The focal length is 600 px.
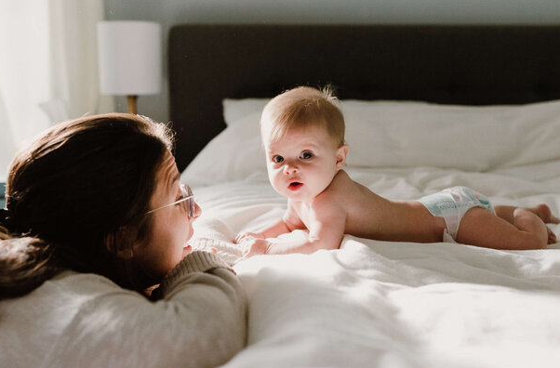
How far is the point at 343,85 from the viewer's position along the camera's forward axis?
286 centimetres

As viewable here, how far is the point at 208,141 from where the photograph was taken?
287 centimetres

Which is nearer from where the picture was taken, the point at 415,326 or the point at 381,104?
the point at 415,326

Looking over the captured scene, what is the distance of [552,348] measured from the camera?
2.40 feet

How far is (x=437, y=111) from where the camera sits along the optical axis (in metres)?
2.51

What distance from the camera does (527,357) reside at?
700 millimetres

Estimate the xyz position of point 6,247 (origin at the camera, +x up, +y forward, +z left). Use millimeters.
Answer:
(-77, 718, 331)

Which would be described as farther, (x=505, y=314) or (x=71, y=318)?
(x=505, y=314)

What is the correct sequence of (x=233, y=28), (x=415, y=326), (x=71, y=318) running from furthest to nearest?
(x=233, y=28)
(x=415, y=326)
(x=71, y=318)

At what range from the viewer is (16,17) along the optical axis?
2.72 m

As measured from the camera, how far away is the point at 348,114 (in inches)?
95.8

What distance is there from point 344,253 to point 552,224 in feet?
2.58

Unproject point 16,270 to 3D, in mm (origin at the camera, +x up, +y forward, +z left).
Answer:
(-101, 689, 307)

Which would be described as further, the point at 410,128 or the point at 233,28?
the point at 233,28

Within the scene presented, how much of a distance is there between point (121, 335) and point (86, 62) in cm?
253

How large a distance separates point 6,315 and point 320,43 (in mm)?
2357

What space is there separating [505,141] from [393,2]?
1.03 metres

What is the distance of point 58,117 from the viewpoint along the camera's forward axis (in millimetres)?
2733

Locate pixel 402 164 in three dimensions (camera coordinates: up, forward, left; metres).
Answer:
(0.07, 2.30, -0.46)

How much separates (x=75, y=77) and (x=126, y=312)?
2.42 meters

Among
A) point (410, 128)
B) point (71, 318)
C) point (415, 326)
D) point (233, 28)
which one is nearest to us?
point (71, 318)

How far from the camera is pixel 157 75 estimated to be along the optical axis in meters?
2.73

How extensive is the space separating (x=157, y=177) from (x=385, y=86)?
2.14 meters
